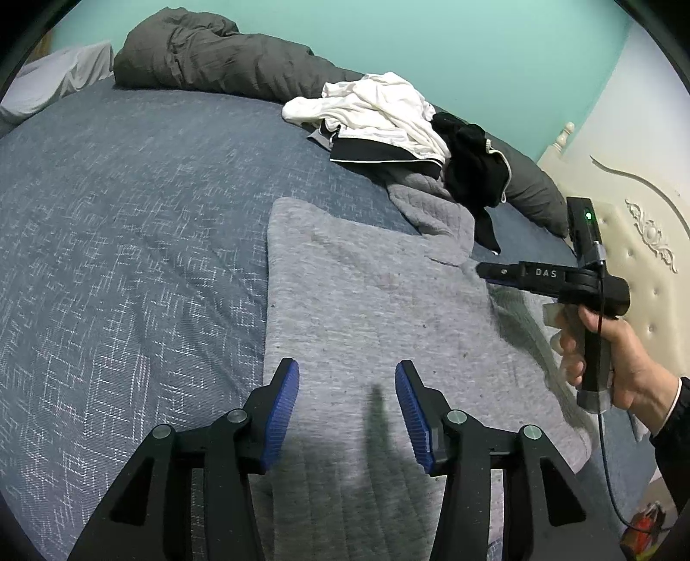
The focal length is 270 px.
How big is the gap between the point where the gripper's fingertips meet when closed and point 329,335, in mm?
38

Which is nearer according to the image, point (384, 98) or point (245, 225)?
point (245, 225)

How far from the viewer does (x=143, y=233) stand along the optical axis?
164mm

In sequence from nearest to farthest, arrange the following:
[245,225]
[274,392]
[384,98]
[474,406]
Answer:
[274,392] → [474,406] → [245,225] → [384,98]

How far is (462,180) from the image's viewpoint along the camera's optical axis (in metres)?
0.387

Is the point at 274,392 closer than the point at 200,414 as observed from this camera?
Yes

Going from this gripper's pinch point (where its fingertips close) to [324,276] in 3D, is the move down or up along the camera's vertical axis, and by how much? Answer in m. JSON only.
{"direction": "up", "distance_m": 0.045}

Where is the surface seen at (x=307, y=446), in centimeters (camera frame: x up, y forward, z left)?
(-7.7, 11.3, 1.9)

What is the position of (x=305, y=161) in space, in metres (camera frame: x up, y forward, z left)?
(0.189, 0.351, 0.058)

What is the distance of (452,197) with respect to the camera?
0.398 m

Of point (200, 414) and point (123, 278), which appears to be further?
point (123, 278)

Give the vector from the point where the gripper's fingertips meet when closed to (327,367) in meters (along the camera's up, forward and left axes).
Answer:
(-0.010, 0.020, 0.010)

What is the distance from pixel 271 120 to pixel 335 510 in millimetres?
584

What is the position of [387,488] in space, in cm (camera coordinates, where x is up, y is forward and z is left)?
(-10.6, 11.1, -2.2)

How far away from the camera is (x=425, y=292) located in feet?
0.788

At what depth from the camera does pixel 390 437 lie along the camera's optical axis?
13.5 cm

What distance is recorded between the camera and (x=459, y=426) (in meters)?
0.071

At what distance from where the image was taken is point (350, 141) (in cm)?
39.1

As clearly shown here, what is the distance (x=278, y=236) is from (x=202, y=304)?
83 millimetres

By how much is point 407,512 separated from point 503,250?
53.3 centimetres

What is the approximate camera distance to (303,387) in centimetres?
13.6

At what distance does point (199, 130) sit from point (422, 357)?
437 mm

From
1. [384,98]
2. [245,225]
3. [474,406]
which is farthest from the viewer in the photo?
[384,98]

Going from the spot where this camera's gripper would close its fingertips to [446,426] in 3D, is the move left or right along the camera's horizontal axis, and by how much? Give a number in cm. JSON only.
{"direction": "right", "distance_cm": 3.3}

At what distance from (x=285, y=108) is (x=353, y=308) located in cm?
53.2

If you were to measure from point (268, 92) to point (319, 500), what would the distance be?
72.3 cm

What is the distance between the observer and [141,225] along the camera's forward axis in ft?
0.548
